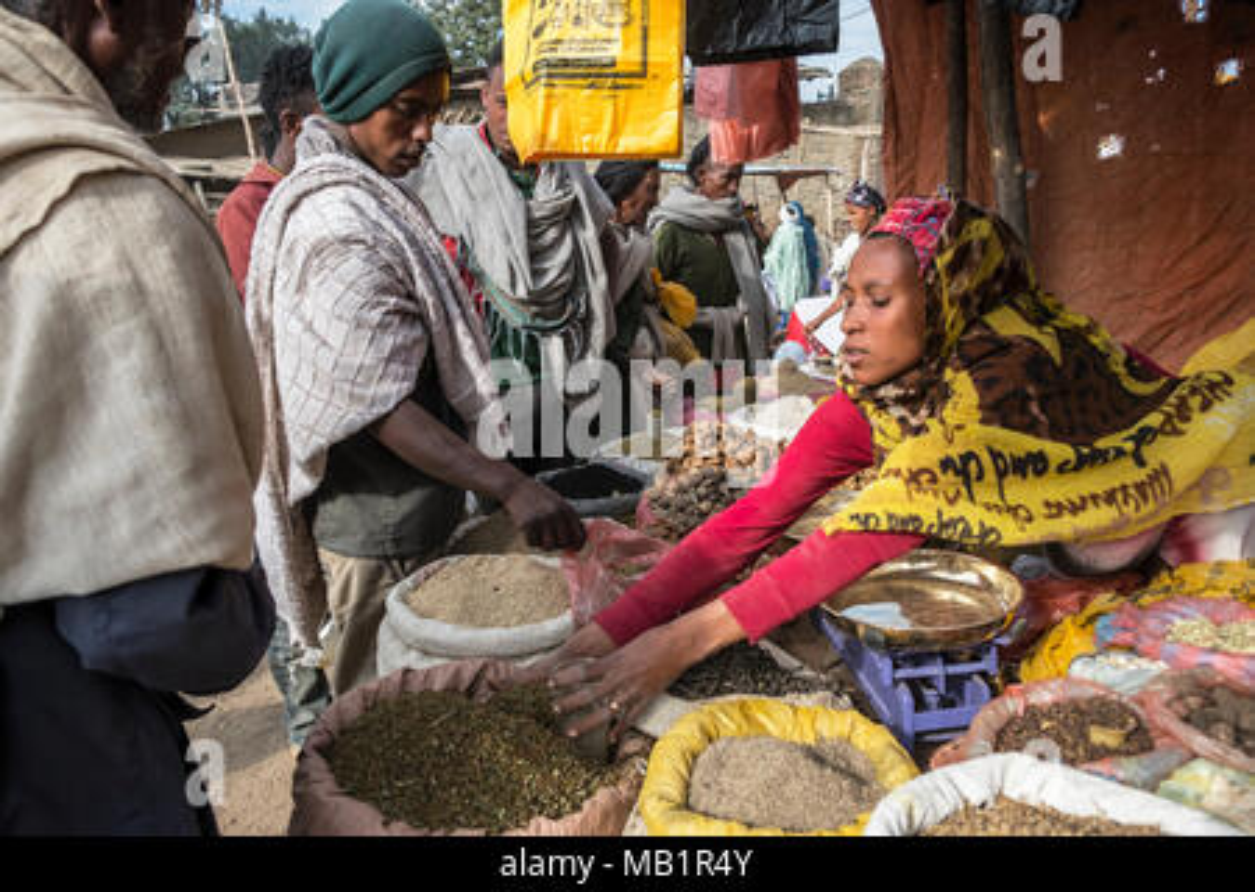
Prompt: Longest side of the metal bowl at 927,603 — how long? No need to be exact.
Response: approximately 31 cm

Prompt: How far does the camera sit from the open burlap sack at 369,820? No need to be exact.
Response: approximately 120 cm

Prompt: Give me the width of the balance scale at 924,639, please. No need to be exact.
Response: approximately 27 cm

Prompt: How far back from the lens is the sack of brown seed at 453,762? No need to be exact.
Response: approximately 133 cm

